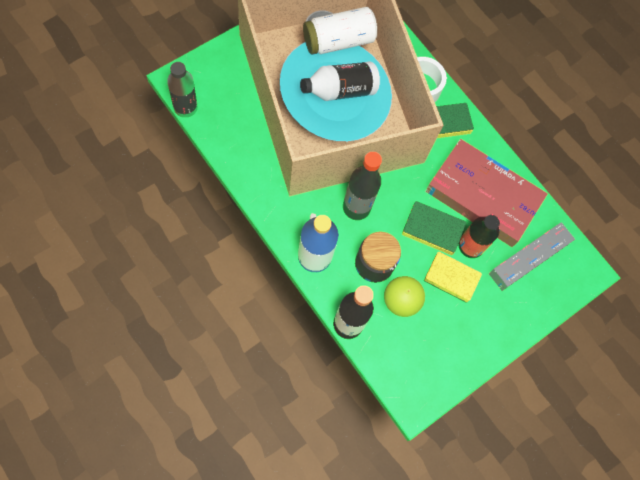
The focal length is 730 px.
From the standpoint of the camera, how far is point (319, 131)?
1.473m

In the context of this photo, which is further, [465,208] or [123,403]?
[123,403]

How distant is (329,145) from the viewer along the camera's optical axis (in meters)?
1.551

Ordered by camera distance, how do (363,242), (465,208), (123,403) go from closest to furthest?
1. (363,242)
2. (465,208)
3. (123,403)

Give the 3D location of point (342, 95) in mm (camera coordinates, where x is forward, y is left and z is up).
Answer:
(1463, -45, 289)

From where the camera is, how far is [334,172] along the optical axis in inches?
57.45

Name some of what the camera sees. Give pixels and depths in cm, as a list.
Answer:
- bottle (479, 236): 139.8 cm

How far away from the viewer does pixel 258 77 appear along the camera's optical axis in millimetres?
1503

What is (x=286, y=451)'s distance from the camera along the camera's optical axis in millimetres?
2064

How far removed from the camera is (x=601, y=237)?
2353mm

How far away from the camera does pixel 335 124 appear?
1494mm

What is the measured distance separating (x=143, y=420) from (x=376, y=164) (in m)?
1.166

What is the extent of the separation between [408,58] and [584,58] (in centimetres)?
135.8

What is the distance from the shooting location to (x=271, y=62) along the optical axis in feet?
5.265

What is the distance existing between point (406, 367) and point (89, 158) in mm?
1357

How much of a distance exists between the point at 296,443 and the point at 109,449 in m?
0.520

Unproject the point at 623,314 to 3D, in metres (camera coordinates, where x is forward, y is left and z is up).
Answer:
(2.275, -0.944, -0.232)
